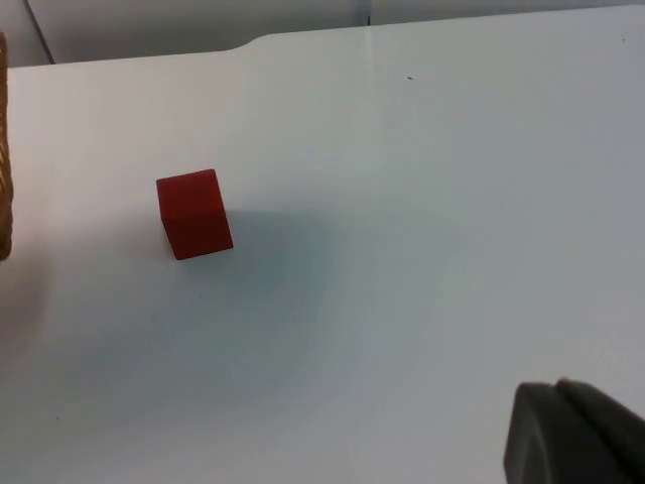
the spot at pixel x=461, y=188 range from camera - 55.3 centimeters
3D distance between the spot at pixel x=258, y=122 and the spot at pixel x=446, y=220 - 23.3 centimeters
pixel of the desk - x=423, y=203
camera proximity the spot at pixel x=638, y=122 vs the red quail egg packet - not in the image
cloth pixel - not visible
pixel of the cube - x=194, y=213
